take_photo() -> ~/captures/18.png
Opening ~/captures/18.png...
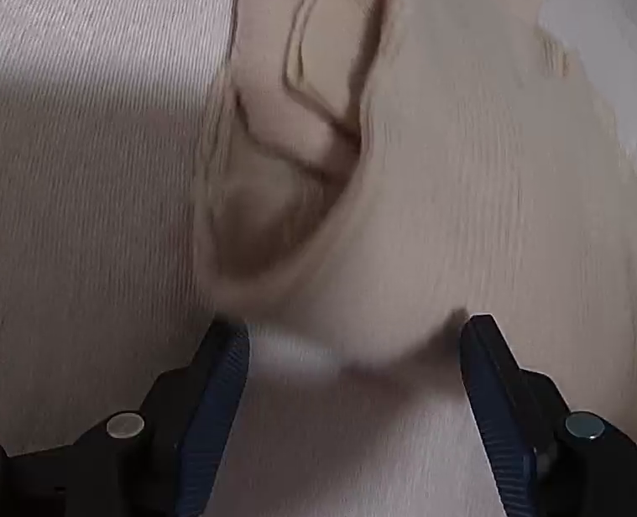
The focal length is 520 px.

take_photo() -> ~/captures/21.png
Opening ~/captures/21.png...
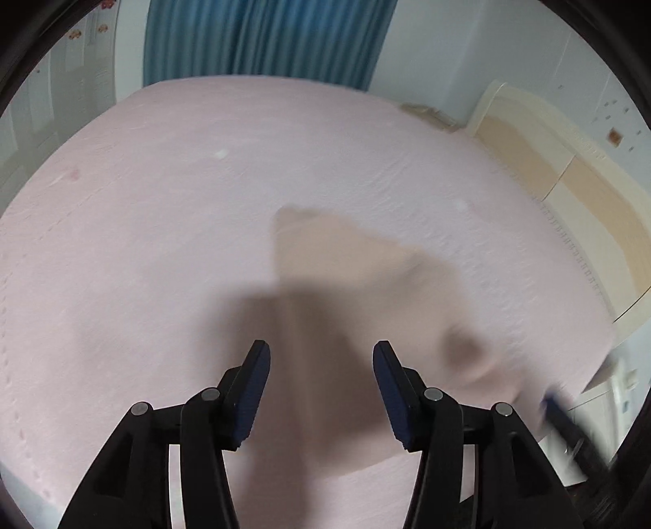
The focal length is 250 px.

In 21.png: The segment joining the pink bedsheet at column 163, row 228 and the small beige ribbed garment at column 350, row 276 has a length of 26.4cm.
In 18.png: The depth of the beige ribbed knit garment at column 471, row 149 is 16.0cm.
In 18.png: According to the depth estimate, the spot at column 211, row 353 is 9.7cm from the camera.
